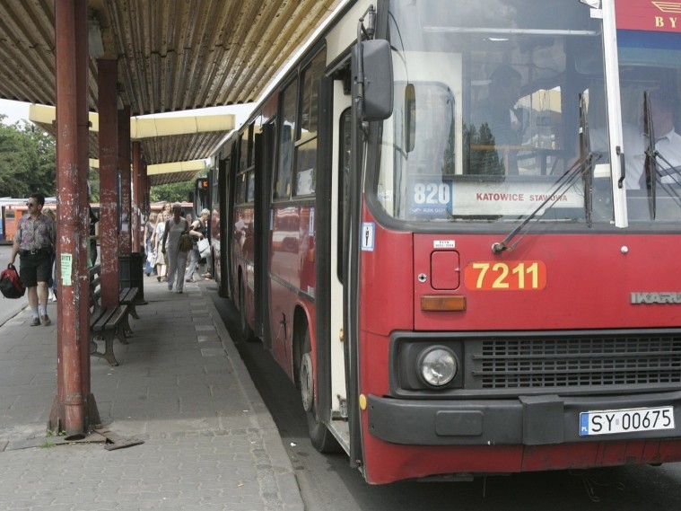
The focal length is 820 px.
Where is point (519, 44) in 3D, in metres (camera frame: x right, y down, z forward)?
(0.93, -1.09, 4.24)

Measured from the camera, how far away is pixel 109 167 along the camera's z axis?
11545 mm

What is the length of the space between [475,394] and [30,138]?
72.5 m

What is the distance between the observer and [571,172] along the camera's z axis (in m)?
4.18

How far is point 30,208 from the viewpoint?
12011mm

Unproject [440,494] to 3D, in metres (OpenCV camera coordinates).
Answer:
(0.66, 1.58, 5.43)

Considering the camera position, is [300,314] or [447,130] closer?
[447,130]

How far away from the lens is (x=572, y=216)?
13.7 ft

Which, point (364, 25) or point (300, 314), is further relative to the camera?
point (300, 314)

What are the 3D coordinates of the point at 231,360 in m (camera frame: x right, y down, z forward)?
(-1.24, 1.19, 9.34)

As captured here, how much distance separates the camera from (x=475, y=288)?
159 inches

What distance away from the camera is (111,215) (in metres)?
11.7

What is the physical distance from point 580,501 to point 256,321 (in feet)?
16.2

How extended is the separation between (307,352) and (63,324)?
1937mm

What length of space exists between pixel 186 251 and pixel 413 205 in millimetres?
13846

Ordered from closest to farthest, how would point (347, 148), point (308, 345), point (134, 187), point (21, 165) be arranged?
point (347, 148) → point (308, 345) → point (134, 187) → point (21, 165)

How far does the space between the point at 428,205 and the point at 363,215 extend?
37 centimetres

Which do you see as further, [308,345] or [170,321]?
[170,321]

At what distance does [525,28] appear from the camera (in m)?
4.24

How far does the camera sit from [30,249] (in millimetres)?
12199

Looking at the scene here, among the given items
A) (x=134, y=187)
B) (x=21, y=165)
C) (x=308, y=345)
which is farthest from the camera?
(x=21, y=165)

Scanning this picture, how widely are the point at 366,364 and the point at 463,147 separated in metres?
1.21

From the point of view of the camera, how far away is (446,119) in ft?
13.6
